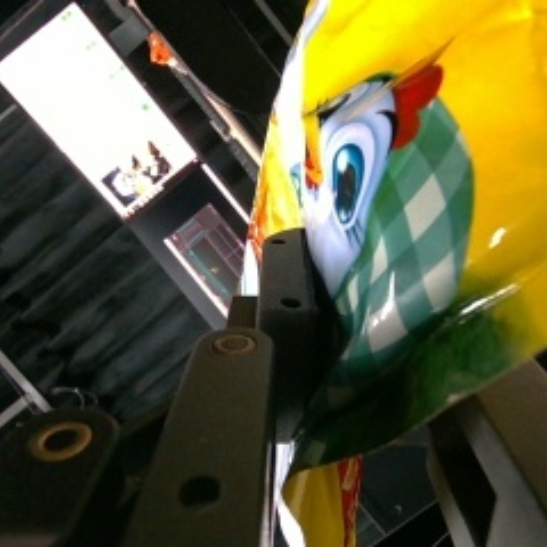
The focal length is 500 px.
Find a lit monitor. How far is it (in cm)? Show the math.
Location: (94, 108)
Edges: (32, 36), (163, 188)
Span in pixels = √((163 − 32)² + (188 − 36)²) = 201 px
Actual span ≈ 83.2 cm
Depth = focal length × actual span / span in pixels = 500 × 83.2 / 201 = 207.0 cm
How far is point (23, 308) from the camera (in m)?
2.557
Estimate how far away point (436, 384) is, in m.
0.068
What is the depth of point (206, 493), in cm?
5.6
